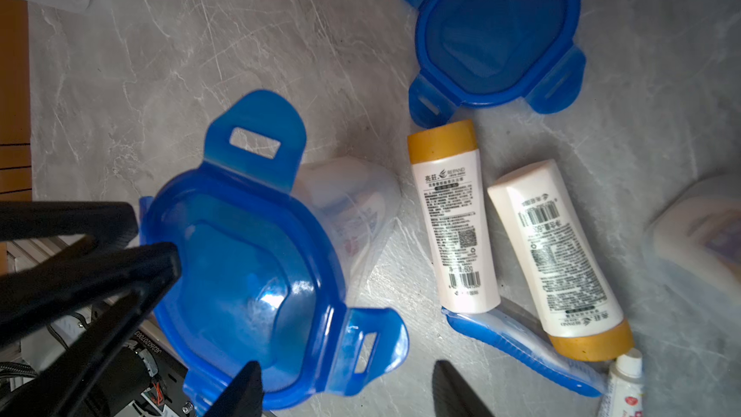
Judging from the image, the bottle at (x=584, y=321) is about 12.1 centimetres long.
